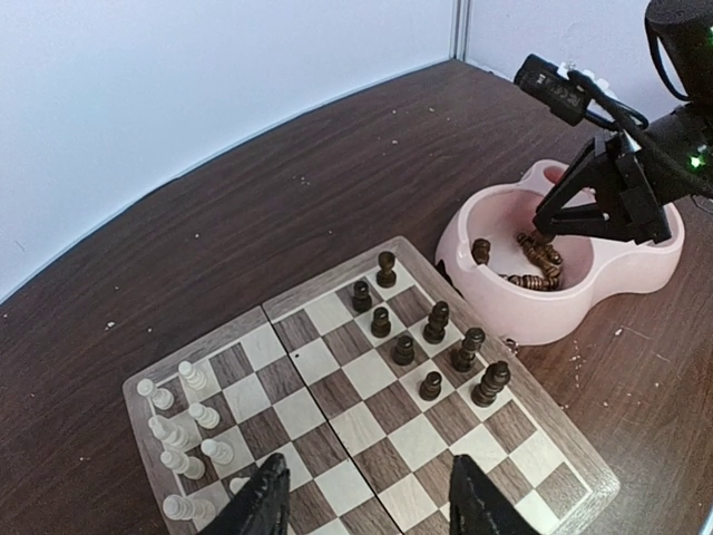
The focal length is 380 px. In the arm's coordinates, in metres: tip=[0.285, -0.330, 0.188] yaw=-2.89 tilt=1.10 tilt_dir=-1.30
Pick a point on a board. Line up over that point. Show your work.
Board: pixel (298, 368)
Where the gripper would land: (380, 507)
Offset right in the image ~ -0.060 m
Offset up in the image ~ 0.100 m
Image right, in the arm's axes = (cos(yaw), sin(yaw)) = (cos(-2.89), sin(-2.89)) = (-0.969, -0.249)
Image up, in the arm's axes = (-sin(yaw), cos(yaw)) = (0.249, -0.969)
Move = offset right * image right + offset up * image up = -0.060 * (-0.969, -0.249) + 0.100 * (0.249, -0.969) = (0.083, -0.082) m
New position = tip + move = (0.285, -0.330) + (0.083, -0.082) = (0.368, -0.412) m
Distance to move = sqrt(0.083**2 + (-0.082)**2) = 0.117 m
Lined up before the move (within 0.02 m)? 0.117 >= 0.02, so no
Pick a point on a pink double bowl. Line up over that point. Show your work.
Pink double bowl: pixel (603, 268)
Where the gripper would land: (380, 507)
Offset right in the image ~ 0.198 m
Offset up in the image ~ 0.169 m
Image right, in the arm's axes = (cos(yaw), sin(yaw)) = (cos(-2.89), sin(-2.89)) = (-0.969, -0.249)
Image up, in the arm's axes = (-sin(yaw), cos(yaw)) = (0.249, -0.969)
Move = offset right * image right + offset up * image up = 0.198 * (-0.969, -0.249) + 0.169 * (0.249, -0.969) = (-0.150, -0.213) m
New position = tip + move = (0.285, -0.330) + (-0.150, -0.213) = (0.135, -0.543) m
Distance to move = sqrt((-0.150)**2 + (-0.213)**2) = 0.261 m
Lined up before the move (within 0.02 m)? 0.261 >= 0.02, so no
